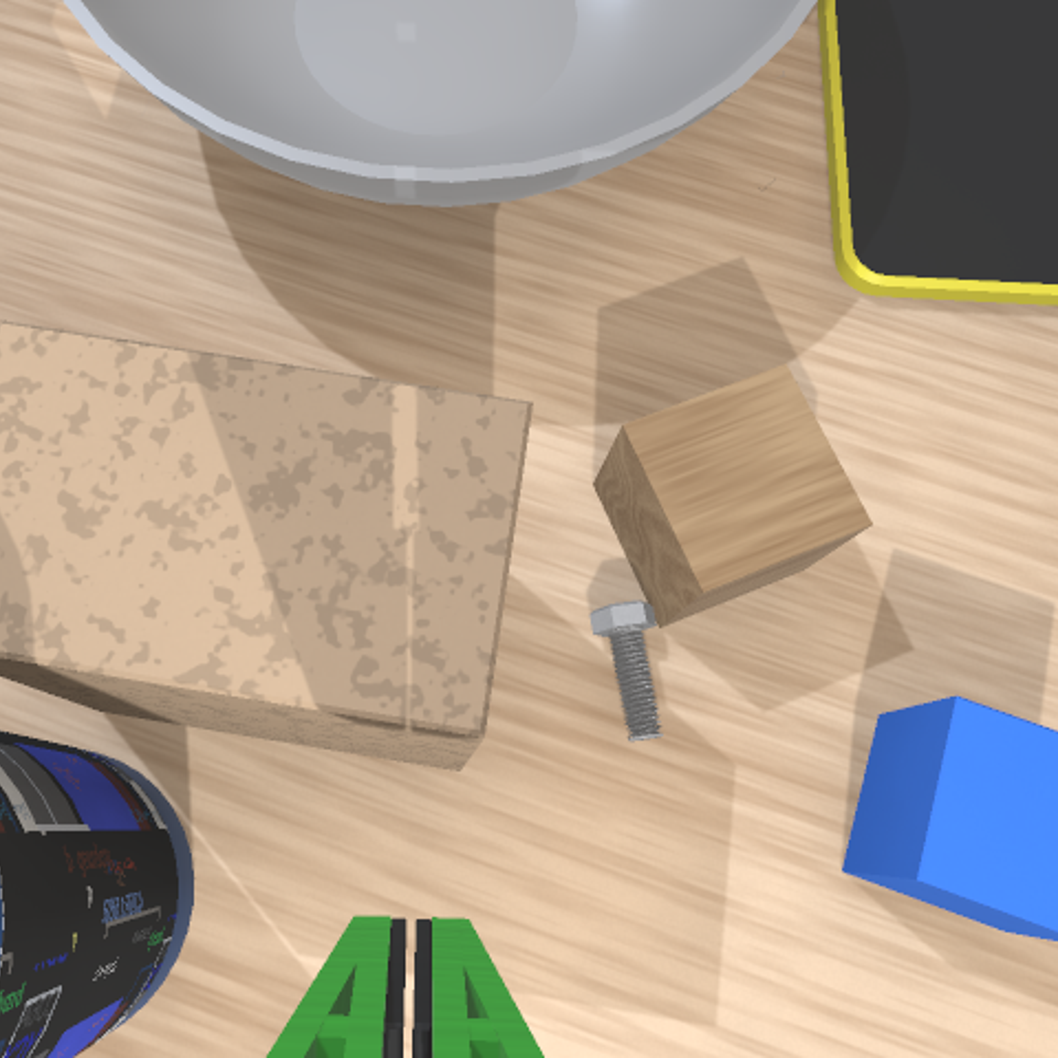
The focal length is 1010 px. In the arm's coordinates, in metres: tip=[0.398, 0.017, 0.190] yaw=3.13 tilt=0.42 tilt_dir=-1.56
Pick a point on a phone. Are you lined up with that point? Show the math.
Phone: pixel (970, 150)
Going straight down, the gripper lands at: (415, 906)
Offset right in the image ≈ 0.136 m
Offset up in the image ≈ 0.187 m
Image right, in the arm's axes = (cos(yaw), sin(yaw)) = (cos(3.13), sin(3.13)) = (-1.000, 0.012)
Image up, in the arm's axes = (-sin(yaw), cos(yaw)) = (-0.012, -1.000)
Move = offset right * image right + offset up * image up = 0.136 * (-1.000, 0.012) + 0.187 * (-0.012, -1.000) = (-0.138, -0.185) m
Target = tip + move = (0.398, 0.017) + (-0.138, -0.185) = (0.260, -0.168) m
Length of the move = sqrt((-0.138)^2 + (-0.185)^2) = 0.231 m
Lined up (within 0.02 m)? 0.231 >= 0.02, so no
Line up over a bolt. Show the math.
Bolt: pixel (631, 662)
Going straight down, the gripper lands at: (415, 906)
Offset right in the image ≈ 0.045 m
Offset up in the image ≈ 0.053 m
Image right, in the arm's axes = (cos(yaw), sin(yaw)) = (cos(3.13), sin(3.13)) = (-1.000, 0.012)
Image up, in the arm's axes = (-sin(yaw), cos(yaw)) = (-0.012, -1.000)
Move = offset right * image right + offset up * image up = 0.045 * (-1.000, 0.012) + 0.053 * (-0.012, -1.000) = (-0.046, -0.052) m
Target = tip + move = (0.398, 0.017) + (-0.046, -0.052) = (0.352, -0.035) m
Length of the move = sqrt((-0.046)^2 + (-0.052)^2) = 0.069 m
Lined up before the move (within 0.02 m)? 0.069 >= 0.02, so no
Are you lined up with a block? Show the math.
Block: pixel (726, 494)
Going straight down, the gripper lands at: (415, 906)
Offset right in the image ≈ 0.059 m
Offset up in the image ≈ 0.082 m
Image right, in the arm's axes = (cos(yaw), sin(yaw)) = (cos(3.13), sin(3.13)) = (-1.000, 0.012)
Image up, in the arm's axes = (-sin(yaw), cos(yaw)) = (-0.012, -1.000)
Move = offset right * image right + offset up * image up = 0.059 * (-1.000, 0.012) + 0.082 * (-0.012, -1.000) = (-0.060, -0.081) m
Target = tip + move = (0.398, 0.017) + (-0.060, -0.081) = (0.338, -0.064) m
Length of the move = sqrt((-0.060)^2 + (-0.081)^2) = 0.101 m
Lined up (within 0.02 m)? 0.101 >= 0.02, so no
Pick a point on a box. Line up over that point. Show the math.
Box: pixel (230, 543)
Going straight down, the gripper lands at: (415, 906)
Offset right in the image ≈ -0.028 m
Offset up in the image ≈ 0.054 m
Image right, in the arm's axes = (cos(yaw), sin(yaw)) = (cos(3.13), sin(3.13)) = (-1.000, 0.012)
Image up, in the arm's axes = (-sin(yaw), cos(yaw)) = (-0.012, -1.000)
Move = offset right * image right + offset up * image up = -0.028 * (-1.000, 0.012) + 0.054 * (-0.012, -1.000) = (0.027, -0.054) m
Target = tip + move = (0.398, 0.017) + (0.027, -0.054) = (0.425, -0.037) m
Length of the move = sqrt(0.027^2 + (-0.054)^2) = 0.060 m
Lined up before the move (within 0.02 m)? 0.060 >= 0.02, so no
